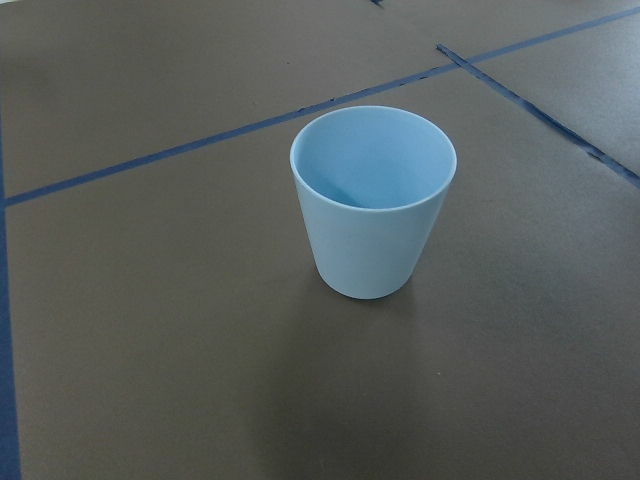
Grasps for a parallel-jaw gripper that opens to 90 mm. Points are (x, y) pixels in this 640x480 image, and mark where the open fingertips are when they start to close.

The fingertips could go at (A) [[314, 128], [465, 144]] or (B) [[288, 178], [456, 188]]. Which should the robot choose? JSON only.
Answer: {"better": "B", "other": "slips"}

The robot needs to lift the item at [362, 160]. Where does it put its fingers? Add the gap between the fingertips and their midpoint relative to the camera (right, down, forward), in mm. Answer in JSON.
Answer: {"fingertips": [[282, 194], [459, 203]], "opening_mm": 90, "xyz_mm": [25, -23, 237]}

